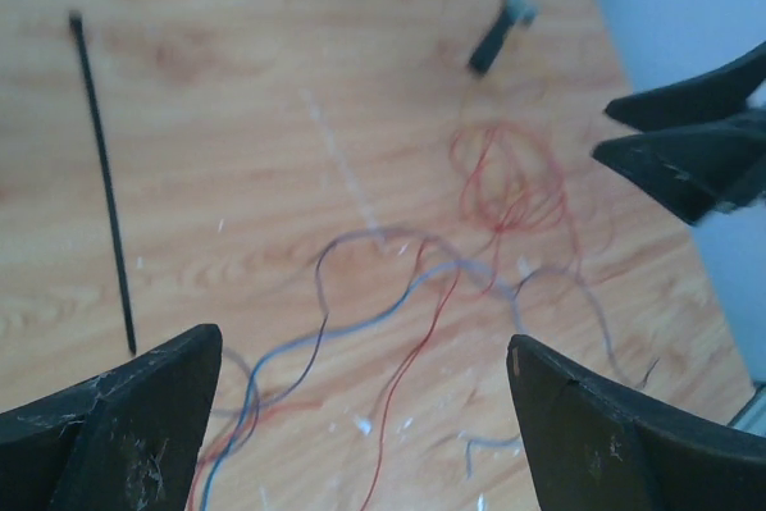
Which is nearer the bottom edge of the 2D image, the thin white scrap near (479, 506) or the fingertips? the thin white scrap near (479, 506)
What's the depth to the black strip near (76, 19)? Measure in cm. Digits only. 35.6
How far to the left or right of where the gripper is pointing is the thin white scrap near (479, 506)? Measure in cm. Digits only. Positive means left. -10.1
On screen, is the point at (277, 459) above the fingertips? no
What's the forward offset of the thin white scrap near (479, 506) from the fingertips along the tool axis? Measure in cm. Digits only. 4.6
